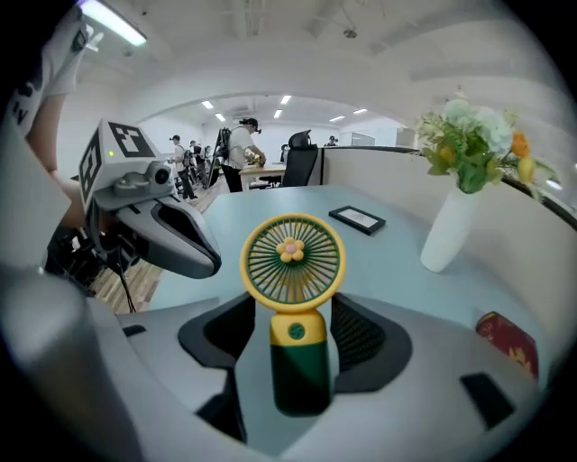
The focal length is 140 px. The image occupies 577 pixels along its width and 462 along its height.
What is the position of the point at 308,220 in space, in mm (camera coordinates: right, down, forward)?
(12, -6, 105)

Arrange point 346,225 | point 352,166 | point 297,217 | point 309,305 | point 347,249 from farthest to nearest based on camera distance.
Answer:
point 352,166 → point 346,225 → point 347,249 → point 297,217 → point 309,305

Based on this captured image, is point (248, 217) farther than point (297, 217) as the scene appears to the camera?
Yes

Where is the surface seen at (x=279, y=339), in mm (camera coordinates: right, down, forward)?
(-8, 65, 66)

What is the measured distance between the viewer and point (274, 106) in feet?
12.434

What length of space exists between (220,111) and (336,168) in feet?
19.367

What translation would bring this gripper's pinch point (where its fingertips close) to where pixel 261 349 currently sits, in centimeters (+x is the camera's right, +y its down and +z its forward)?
(-3.2, 9.5, 2.5)

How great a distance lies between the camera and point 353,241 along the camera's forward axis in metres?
0.323

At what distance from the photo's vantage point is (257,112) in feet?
12.920

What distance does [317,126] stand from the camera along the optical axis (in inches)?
164.98

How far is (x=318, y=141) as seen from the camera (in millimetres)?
4254

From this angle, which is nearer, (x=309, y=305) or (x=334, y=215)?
(x=309, y=305)

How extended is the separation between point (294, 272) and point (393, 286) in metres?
0.225

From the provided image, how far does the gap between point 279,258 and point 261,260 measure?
1.3 centimetres

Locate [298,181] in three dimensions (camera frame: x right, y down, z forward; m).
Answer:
(0.047, -0.410, 1.162)

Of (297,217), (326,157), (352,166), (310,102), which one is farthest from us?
(310,102)

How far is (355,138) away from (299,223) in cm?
513.0

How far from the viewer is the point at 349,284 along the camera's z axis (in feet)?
0.705

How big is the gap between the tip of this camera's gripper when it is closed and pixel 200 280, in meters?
0.206

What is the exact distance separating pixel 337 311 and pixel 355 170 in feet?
2.896

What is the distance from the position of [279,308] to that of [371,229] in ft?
1.164

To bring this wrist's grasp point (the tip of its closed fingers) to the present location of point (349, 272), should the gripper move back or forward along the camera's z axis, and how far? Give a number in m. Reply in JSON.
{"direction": "forward", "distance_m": 0.133}

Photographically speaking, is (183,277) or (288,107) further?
(288,107)

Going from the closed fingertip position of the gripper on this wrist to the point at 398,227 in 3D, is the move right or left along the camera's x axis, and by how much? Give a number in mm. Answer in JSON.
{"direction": "right", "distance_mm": 342}

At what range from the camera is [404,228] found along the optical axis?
1.214 feet

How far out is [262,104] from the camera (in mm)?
3704

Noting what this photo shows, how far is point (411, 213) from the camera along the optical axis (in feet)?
1.527
